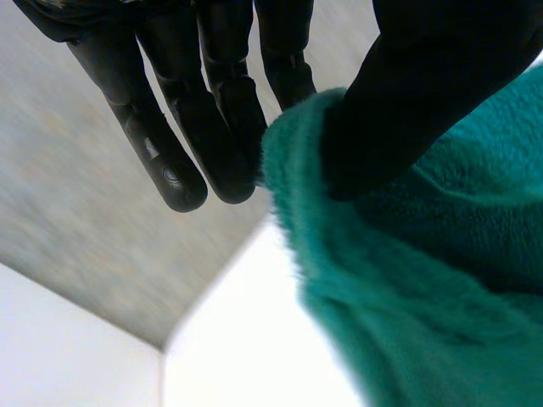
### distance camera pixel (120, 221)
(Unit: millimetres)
660

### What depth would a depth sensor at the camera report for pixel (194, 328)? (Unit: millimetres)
672

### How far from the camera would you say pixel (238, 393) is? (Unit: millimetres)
449

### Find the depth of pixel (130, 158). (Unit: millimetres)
641

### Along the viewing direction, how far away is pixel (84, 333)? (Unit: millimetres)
607

